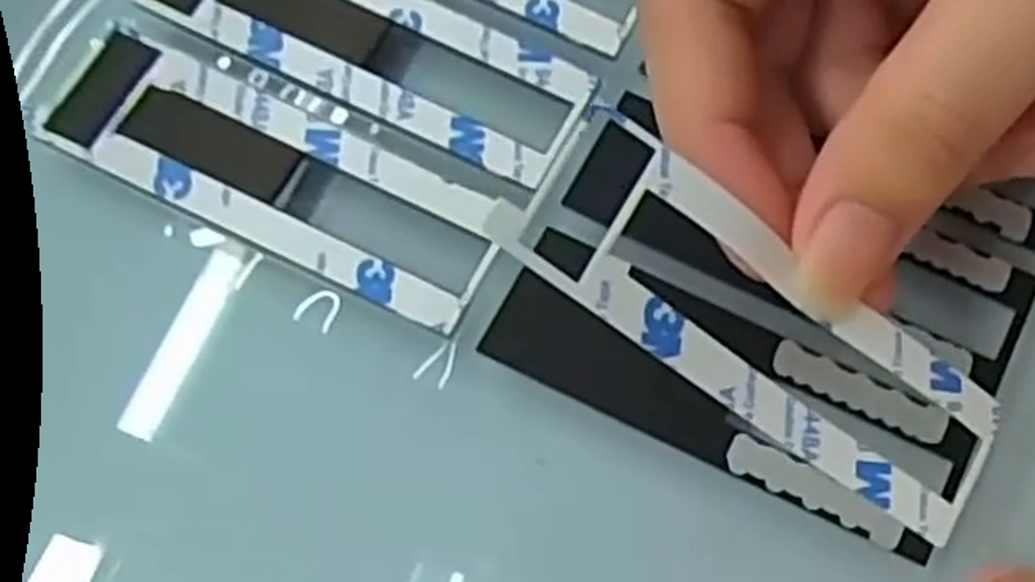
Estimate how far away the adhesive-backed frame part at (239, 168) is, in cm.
19.1
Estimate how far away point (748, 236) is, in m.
0.158
